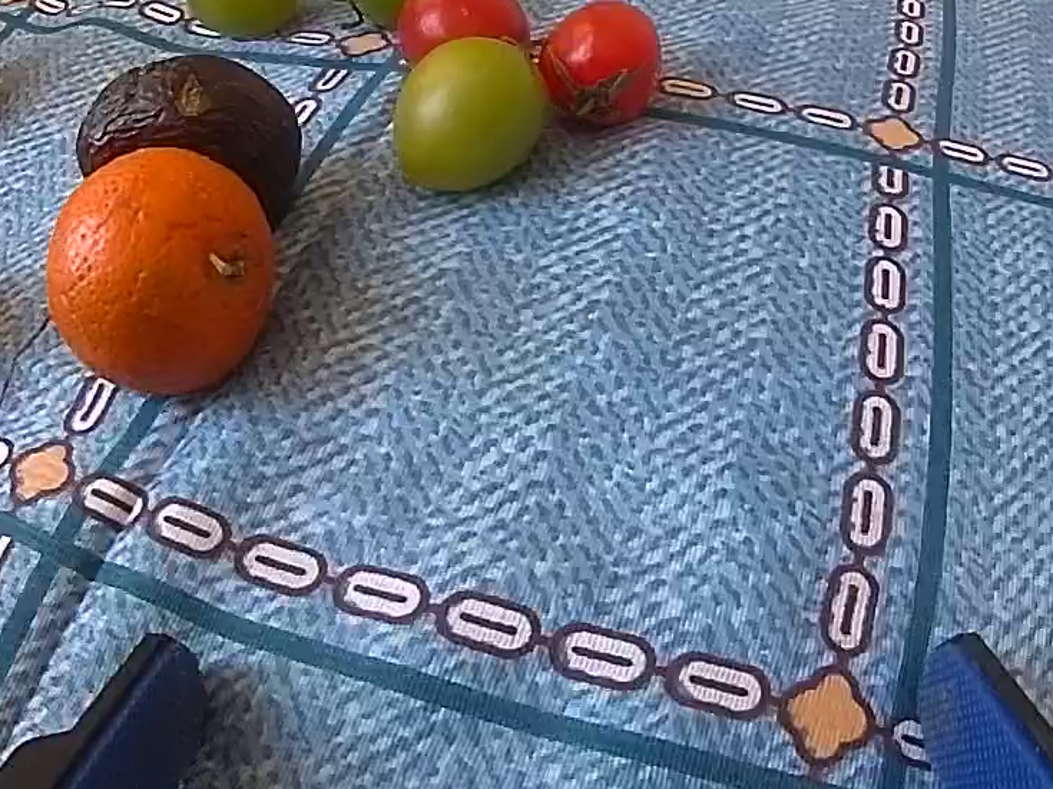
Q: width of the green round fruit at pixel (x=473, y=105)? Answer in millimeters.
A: roughly 28 mm
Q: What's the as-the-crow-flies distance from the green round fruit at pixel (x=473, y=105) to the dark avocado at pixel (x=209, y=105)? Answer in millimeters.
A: roughly 46 mm
